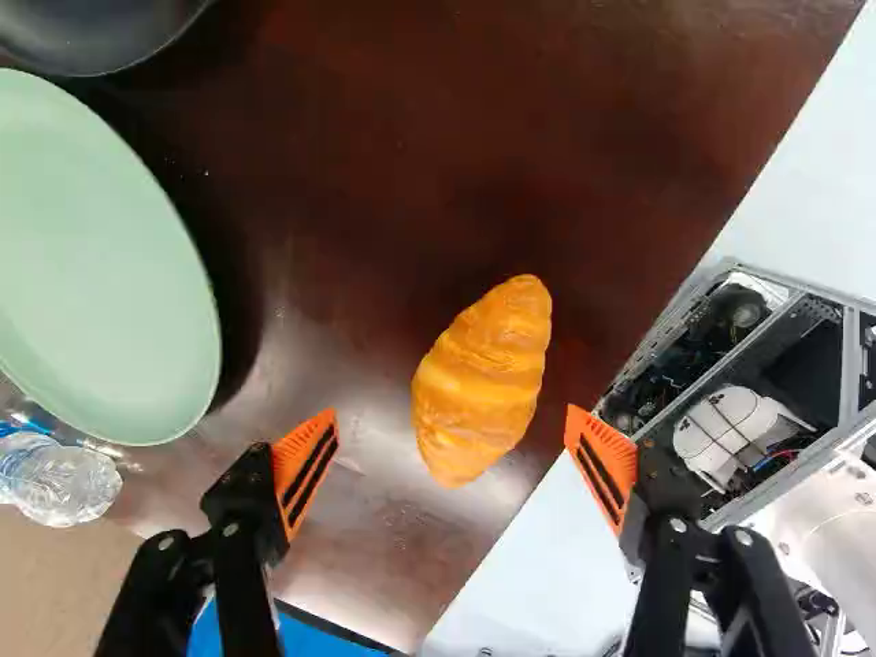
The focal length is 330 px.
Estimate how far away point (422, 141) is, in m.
0.159
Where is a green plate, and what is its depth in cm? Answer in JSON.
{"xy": [103, 260], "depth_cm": 20.9}
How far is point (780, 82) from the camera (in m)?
0.128
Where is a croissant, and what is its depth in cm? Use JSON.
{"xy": [483, 381], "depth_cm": 15.9}
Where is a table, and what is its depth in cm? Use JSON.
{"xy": [342, 151], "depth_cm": 16.7}
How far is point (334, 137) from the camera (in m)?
0.165
